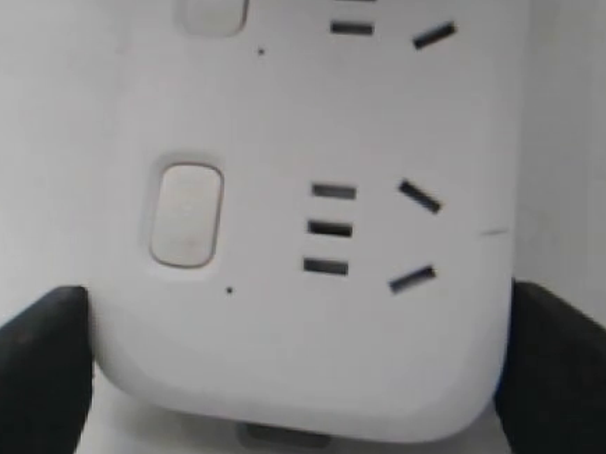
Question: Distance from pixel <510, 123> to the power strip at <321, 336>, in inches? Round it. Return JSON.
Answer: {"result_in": 2}

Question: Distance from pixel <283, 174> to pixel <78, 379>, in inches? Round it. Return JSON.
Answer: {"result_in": 2}

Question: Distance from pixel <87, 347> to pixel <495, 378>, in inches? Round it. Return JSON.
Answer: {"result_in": 2}

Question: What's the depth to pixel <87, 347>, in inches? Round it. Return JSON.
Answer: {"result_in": 4}

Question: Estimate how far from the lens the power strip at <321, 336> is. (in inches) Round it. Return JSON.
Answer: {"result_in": 4}

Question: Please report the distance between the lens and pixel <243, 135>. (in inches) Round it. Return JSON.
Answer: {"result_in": 4}

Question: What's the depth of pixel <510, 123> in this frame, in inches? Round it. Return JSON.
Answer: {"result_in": 4}

